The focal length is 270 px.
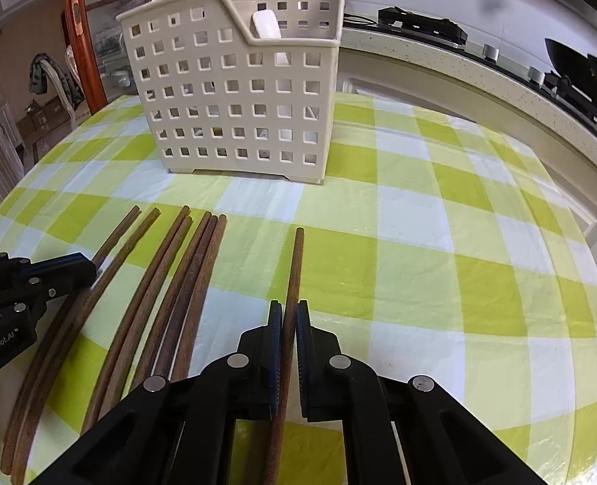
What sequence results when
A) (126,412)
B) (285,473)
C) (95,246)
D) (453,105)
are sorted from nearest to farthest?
(126,412) < (285,473) < (95,246) < (453,105)

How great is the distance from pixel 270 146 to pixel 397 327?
0.465 feet

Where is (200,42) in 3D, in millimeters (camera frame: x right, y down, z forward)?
(-58, -123, 121)

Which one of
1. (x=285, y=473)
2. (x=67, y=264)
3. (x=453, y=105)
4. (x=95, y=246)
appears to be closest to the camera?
(x=285, y=473)

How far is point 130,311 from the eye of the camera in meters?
0.13

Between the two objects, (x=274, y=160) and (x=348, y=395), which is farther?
(x=274, y=160)

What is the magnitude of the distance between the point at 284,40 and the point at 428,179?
6.45 inches

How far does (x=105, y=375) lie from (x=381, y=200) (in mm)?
213

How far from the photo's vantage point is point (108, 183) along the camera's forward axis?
21.1 cm

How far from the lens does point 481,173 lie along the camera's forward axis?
22.6 centimetres

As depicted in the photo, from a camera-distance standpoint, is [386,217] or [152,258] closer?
[152,258]

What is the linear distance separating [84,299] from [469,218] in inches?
11.29

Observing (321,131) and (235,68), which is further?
(321,131)

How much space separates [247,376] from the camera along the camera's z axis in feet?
0.24

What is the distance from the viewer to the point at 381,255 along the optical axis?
0.518 feet

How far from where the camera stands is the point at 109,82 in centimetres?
147.7

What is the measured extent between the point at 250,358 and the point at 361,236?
11.2 cm

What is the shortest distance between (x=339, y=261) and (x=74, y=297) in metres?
0.18

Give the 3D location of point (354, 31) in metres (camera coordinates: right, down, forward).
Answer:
(0.102, -0.371, 0.353)

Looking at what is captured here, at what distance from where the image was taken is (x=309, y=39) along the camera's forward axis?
0.376 ft

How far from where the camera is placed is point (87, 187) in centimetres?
21.0

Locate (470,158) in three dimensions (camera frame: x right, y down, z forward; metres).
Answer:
(0.194, -0.095, 0.245)

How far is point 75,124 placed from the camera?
4.508ft
